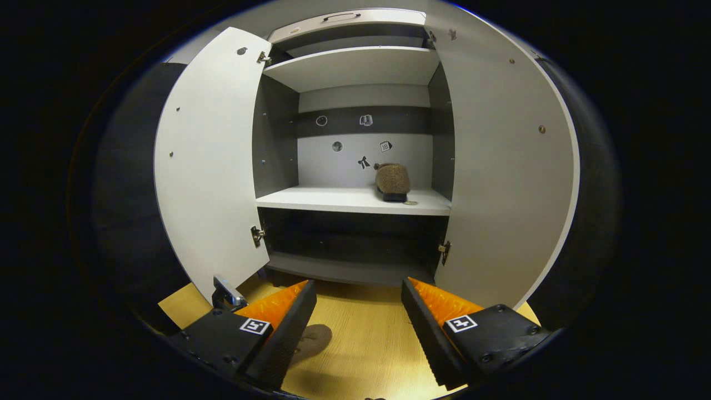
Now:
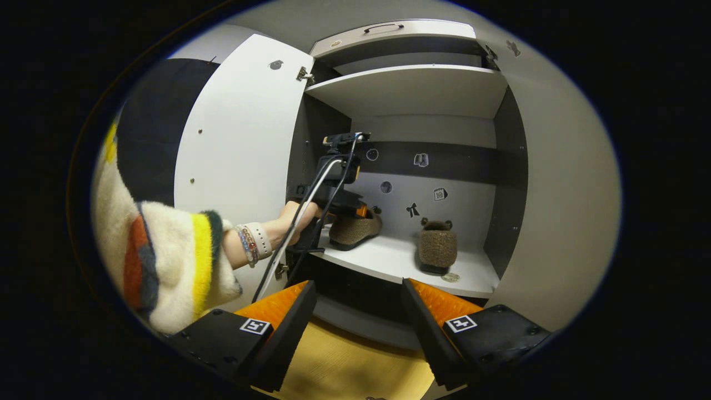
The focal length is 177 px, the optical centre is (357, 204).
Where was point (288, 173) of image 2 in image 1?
[252, 140]
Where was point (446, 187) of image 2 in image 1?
[390, 140]
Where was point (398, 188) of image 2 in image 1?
[348, 146]
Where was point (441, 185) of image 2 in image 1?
[386, 139]
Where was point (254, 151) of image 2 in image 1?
[225, 123]
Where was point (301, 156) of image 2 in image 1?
[261, 126]
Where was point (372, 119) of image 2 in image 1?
[320, 91]
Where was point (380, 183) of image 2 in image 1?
[332, 143]
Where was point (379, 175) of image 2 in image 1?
[330, 137]
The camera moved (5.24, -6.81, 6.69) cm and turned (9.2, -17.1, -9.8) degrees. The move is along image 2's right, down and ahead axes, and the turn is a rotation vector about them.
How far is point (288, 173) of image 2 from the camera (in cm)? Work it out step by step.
Match in image 1: (252, 140)
Lens distortion: too large to triangulate
Depth ≈ 41.3 cm
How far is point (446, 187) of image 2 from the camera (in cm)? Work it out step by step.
Match in image 1: (390, 140)
Lens distortion: too large to triangulate
Depth ≈ 47.3 cm
